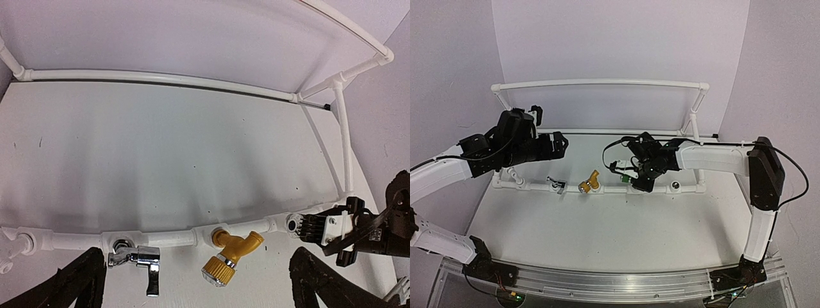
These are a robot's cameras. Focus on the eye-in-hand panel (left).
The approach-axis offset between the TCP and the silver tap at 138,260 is 9.7 cm.
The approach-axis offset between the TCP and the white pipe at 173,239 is 18.4 cm.
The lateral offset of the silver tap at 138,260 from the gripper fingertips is 7.8 cm to the left.
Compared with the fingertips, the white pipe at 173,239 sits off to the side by 4.5 cm to the left.
